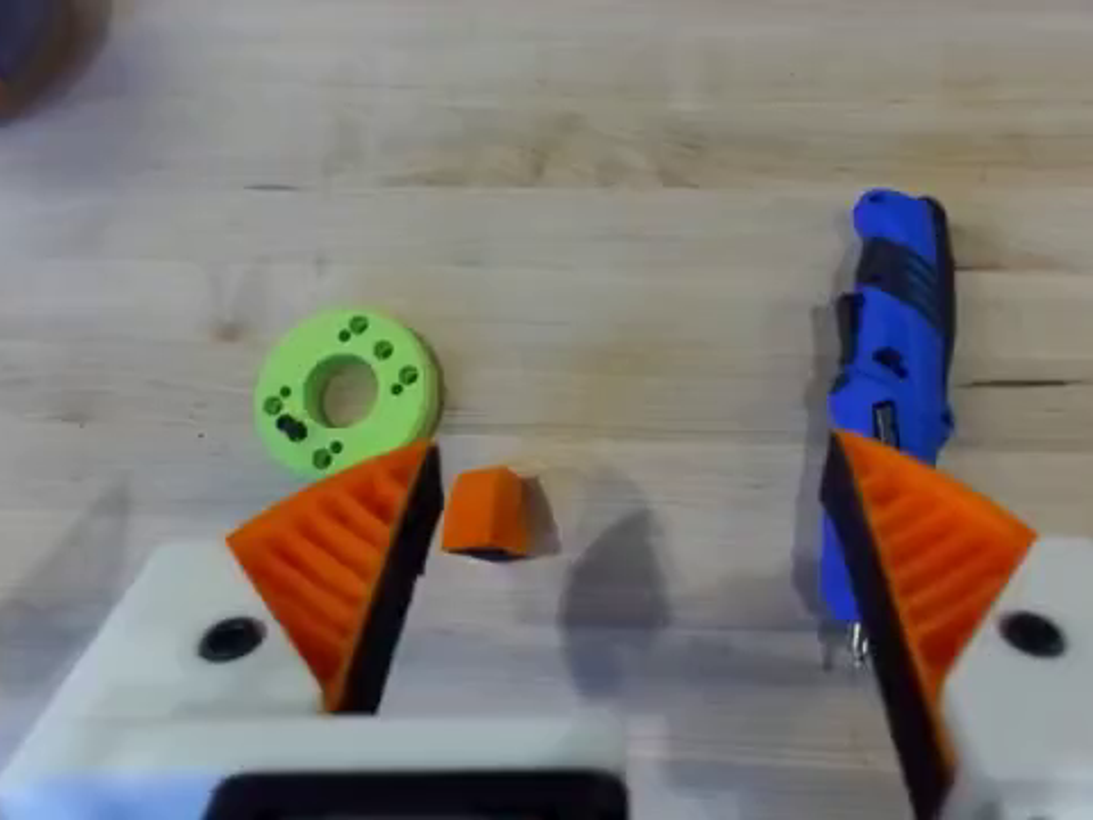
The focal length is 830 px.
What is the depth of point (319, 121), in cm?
47.1
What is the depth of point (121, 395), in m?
0.44
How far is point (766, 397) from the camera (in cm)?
41.5
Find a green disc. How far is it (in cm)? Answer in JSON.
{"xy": [342, 340], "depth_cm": 42.0}
